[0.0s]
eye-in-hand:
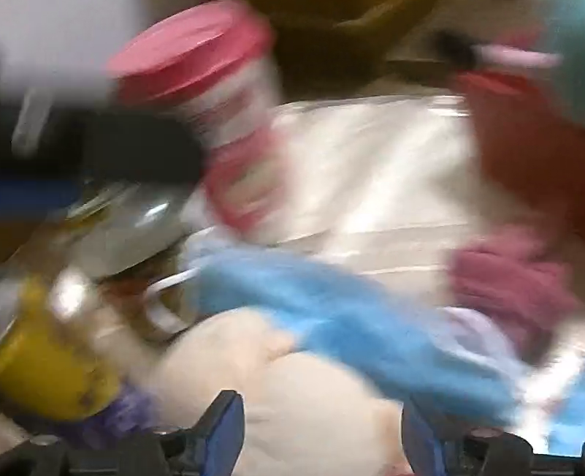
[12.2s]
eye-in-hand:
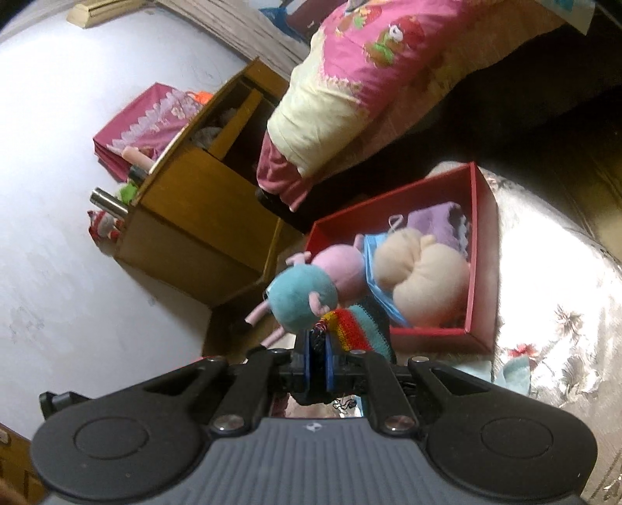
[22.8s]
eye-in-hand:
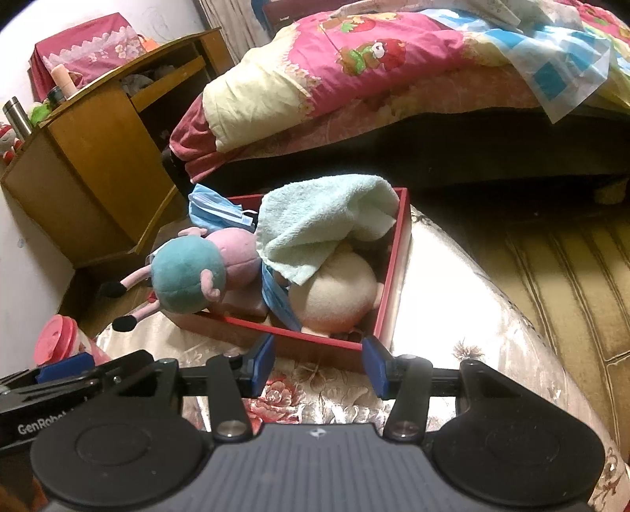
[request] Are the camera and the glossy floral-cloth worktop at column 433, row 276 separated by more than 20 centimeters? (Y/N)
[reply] Y
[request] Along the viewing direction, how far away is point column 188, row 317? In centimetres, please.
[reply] 30.7 centimeters
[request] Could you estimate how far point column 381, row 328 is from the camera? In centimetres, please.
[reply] 21.9 centimeters
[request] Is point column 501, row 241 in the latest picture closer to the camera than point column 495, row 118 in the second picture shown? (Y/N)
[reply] N
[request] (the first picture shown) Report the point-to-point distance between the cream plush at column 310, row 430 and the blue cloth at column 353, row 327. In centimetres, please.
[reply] 7.0 centimeters
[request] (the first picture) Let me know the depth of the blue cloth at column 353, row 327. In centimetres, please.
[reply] 24.1 centimeters
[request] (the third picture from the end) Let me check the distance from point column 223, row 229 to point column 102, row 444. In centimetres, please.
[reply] 13.9 centimeters
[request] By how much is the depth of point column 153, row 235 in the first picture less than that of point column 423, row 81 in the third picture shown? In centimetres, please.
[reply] 12.4 centimeters
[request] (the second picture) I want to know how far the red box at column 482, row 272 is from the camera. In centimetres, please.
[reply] 22.7 centimeters
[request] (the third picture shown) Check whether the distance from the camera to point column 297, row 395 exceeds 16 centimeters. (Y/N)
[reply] Y
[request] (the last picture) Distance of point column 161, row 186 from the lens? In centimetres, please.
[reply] 90.9 centimeters
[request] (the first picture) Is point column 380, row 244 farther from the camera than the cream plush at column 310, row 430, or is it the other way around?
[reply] Point column 380, row 244
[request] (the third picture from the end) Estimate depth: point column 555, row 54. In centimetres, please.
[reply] 18.7 centimeters
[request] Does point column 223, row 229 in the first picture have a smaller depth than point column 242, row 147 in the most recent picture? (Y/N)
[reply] Y
